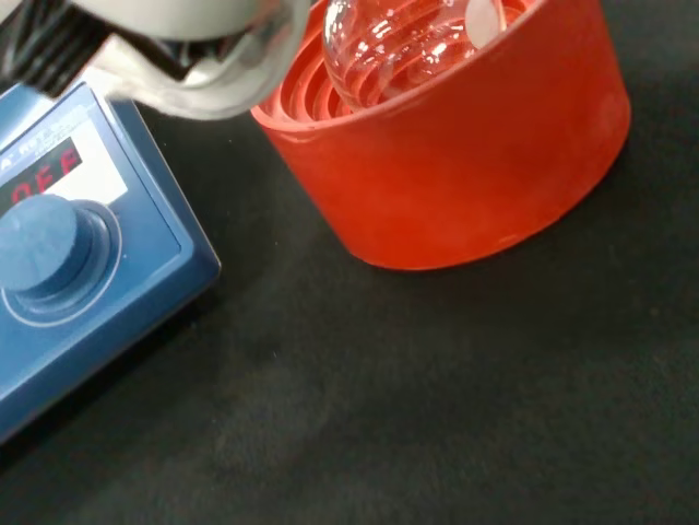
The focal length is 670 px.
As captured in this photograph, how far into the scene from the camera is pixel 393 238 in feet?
0.567

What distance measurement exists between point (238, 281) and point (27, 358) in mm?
65

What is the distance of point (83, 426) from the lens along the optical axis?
207mm

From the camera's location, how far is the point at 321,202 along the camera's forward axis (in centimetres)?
18.3

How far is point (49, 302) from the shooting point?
192mm

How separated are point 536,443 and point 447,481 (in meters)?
0.020

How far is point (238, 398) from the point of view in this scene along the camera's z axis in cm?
18.2

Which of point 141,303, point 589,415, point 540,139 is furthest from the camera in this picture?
point 141,303

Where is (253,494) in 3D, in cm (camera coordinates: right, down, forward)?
(-2.3, 5.5, 15.9)

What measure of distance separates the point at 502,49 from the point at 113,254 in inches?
4.87

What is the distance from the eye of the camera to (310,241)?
214 millimetres

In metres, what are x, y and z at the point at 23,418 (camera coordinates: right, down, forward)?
(-0.096, 0.045, 0.197)

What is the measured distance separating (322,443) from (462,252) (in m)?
0.058

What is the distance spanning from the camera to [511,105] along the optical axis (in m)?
0.147

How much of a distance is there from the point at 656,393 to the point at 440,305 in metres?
0.056

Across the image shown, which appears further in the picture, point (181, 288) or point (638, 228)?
point (181, 288)

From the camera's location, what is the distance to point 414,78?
168mm

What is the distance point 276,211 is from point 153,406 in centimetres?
7.8

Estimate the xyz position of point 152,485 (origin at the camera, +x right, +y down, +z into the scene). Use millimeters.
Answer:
(-53, 58, 176)

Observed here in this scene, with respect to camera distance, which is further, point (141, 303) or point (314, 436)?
point (141, 303)

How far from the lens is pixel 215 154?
0.287 meters

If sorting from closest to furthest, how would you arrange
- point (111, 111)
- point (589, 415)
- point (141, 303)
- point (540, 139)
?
point (589, 415) < point (540, 139) < point (141, 303) < point (111, 111)

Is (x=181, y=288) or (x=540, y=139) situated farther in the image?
(x=181, y=288)
